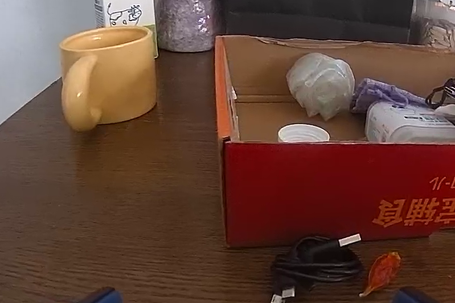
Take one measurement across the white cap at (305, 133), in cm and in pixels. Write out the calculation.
Real size ~ 4.1 cm
Edge pixels: (278, 133), (327, 133)
Size in the image = 327 - 278 = 49 px
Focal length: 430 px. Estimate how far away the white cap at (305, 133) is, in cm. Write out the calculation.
Distance = focal length * real size / size in the image = 430 * 4.1 / 49 = 36.0 cm
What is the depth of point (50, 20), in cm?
68.9
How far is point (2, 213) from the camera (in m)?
0.267
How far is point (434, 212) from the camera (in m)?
0.244
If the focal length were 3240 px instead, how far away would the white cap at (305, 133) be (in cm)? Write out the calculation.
Distance = focal length * real size / size in the image = 3240 * 4.1 / 49 = 271.1 cm
